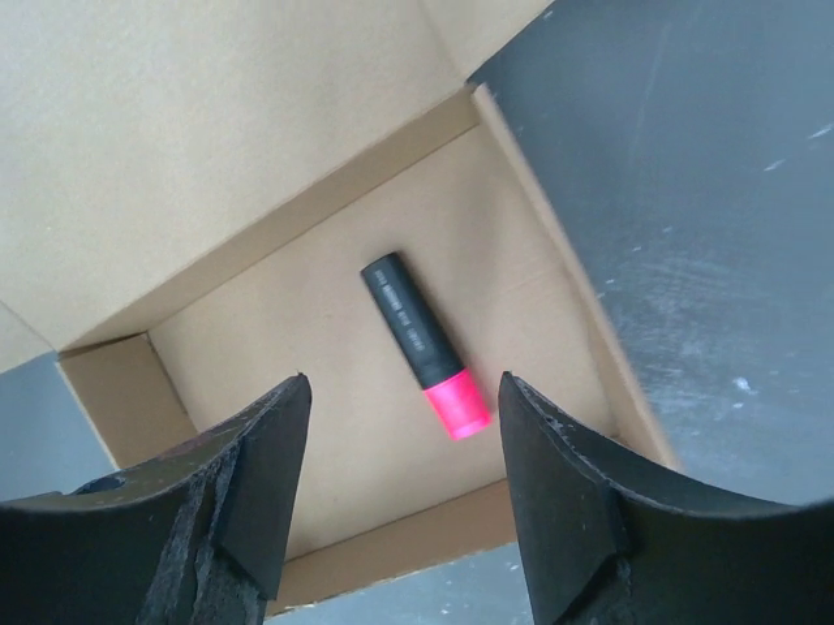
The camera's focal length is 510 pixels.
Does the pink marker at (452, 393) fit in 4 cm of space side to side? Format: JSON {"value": true}
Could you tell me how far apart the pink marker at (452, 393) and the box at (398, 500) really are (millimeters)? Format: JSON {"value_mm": 87}
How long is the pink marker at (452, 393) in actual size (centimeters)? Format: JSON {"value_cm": 10.6}
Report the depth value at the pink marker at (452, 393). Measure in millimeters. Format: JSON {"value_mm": 270}
